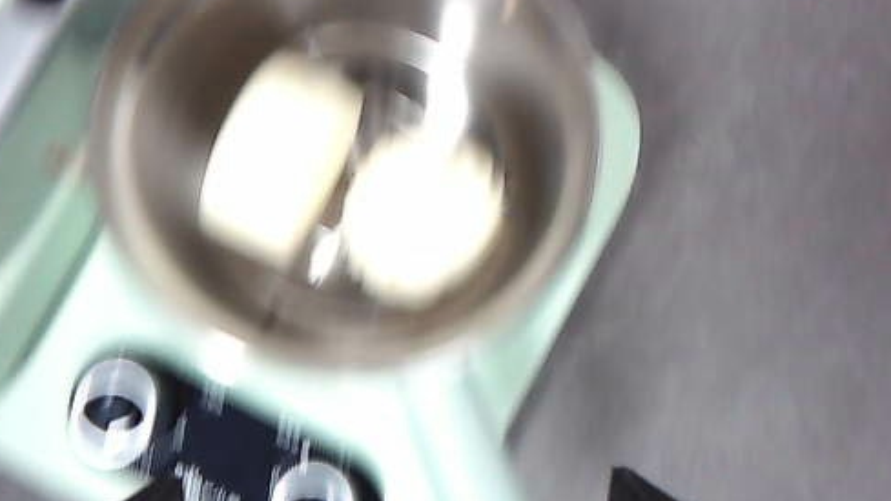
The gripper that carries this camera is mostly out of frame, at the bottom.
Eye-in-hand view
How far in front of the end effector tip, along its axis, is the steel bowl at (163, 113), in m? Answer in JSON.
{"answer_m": 0.151}
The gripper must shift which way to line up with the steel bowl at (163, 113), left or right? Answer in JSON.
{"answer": "left"}
